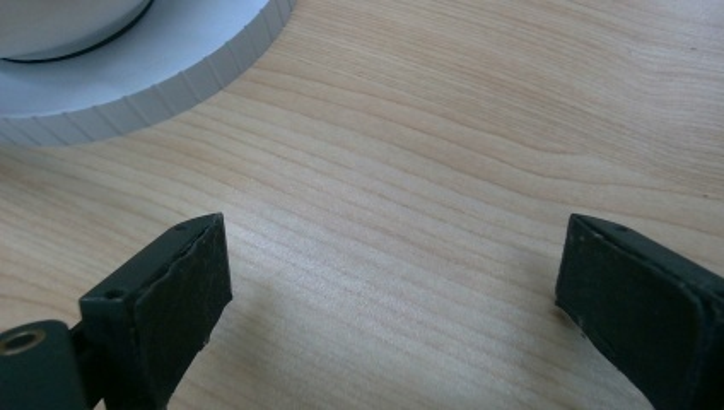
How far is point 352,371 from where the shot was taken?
0.095 meters

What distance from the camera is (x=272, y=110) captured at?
13.6cm

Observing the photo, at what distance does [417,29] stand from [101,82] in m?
0.119

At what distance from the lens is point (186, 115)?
0.450 feet

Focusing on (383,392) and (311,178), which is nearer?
(383,392)

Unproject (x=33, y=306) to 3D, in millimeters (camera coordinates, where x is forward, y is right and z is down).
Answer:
(108, -96, 30)

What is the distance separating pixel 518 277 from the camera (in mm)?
104

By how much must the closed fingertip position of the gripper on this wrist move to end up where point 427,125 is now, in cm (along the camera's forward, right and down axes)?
(1.7, 1.4, -3.4)

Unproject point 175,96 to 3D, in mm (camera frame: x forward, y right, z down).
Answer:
(132, -66, -39)

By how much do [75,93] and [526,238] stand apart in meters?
0.156

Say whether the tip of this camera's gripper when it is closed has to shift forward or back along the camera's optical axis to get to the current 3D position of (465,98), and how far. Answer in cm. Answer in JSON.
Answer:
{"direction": "forward", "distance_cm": 2.1}

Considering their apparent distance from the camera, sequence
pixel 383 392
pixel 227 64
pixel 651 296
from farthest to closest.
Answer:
pixel 227 64 > pixel 383 392 > pixel 651 296

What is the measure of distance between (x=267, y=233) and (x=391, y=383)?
5.6 cm

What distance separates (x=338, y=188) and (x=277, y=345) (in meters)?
0.050

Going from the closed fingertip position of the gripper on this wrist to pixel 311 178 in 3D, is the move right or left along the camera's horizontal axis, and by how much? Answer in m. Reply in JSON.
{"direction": "left", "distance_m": 0.025}

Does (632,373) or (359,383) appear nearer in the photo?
(632,373)

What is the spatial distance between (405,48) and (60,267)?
5.53 inches

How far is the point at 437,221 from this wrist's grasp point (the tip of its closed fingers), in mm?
15

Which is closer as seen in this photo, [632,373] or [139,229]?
[632,373]

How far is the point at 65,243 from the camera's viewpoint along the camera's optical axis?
0.381ft

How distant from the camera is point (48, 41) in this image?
122 millimetres

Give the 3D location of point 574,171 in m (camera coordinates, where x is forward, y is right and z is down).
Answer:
(0.118, 0.068, -0.011)

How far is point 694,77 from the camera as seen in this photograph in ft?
0.435

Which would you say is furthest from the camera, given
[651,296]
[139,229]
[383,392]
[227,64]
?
[227,64]

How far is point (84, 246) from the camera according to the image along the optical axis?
11.5 cm

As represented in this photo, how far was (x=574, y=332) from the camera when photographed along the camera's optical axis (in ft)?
0.317

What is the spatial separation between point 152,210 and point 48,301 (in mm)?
38
